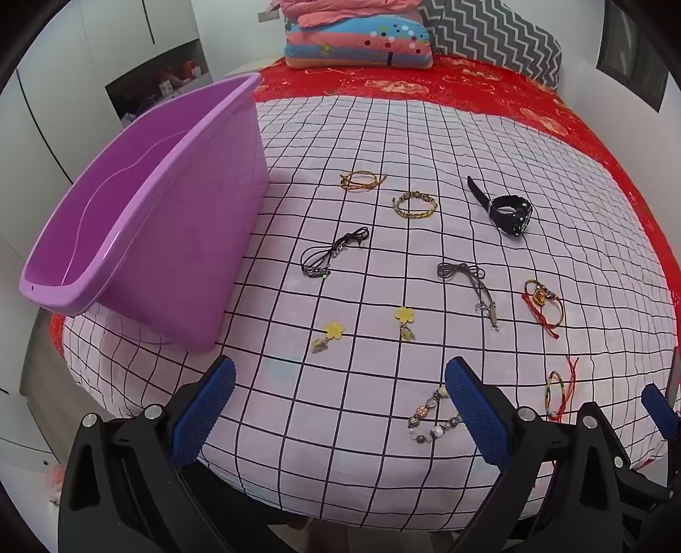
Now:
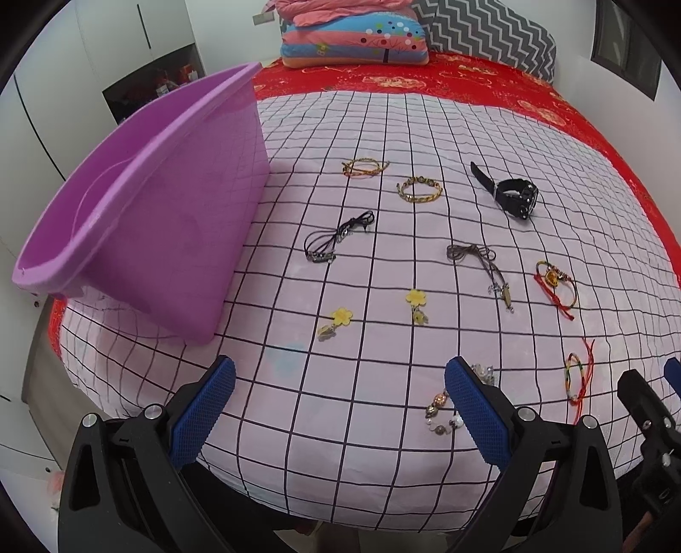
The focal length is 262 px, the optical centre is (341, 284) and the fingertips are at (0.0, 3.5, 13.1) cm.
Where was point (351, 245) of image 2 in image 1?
[346, 260]
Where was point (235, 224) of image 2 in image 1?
[235, 236]
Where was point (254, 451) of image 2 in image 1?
[251, 452]
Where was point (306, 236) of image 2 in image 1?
[303, 250]
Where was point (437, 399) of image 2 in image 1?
[419, 411]
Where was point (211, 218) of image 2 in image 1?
[213, 230]
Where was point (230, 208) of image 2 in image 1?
[230, 219]
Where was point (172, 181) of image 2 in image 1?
[178, 196]
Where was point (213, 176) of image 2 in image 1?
[216, 187]
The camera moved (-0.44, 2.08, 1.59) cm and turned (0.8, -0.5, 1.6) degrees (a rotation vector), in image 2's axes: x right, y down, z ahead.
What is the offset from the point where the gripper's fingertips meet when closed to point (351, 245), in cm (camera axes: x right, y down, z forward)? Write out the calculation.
In image 1: (346, 260)
Lens distortion: small
Without the rotation = (346, 260) rotated by (-0.8, 0.5, -1.6) degrees = (348, 264)
Shift in y = 264 - 245 = 19 px
Pixels from centre = 264 - 284 = -20 px
Depth = (focal length * move down - pixels from centre * move ahead) / shift = (262 * 2.08 - (-20) * 1.59) / 19 = (544.96 - (-31.8)) / 19 = 576.76 / 19 = 30.4 cm
Right of the camera ~ 1.3 cm
Down from the camera ~ -4.6 cm
Offset = (right, down, depth) - fingertips = (1.3, -4.6, 30.4) - (0.0, 3.5, 13.1) = (1.3, -8.1, 17.3) cm
Between the fingers? no
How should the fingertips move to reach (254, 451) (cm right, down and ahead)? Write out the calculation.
In image 1: (251, 452)
Lens distortion: too large to triangulate
Estimated depth ~ 19.2 cm
Right of the camera ~ -7.8 cm
Down from the camera ~ 15.1 cm
Offset = (right, down, depth) - fingertips = (-7.8, 15.1, 19.2) - (0.0, 3.5, 13.1) = (-7.8, 11.6, 6.1) cm
Between the fingers? no
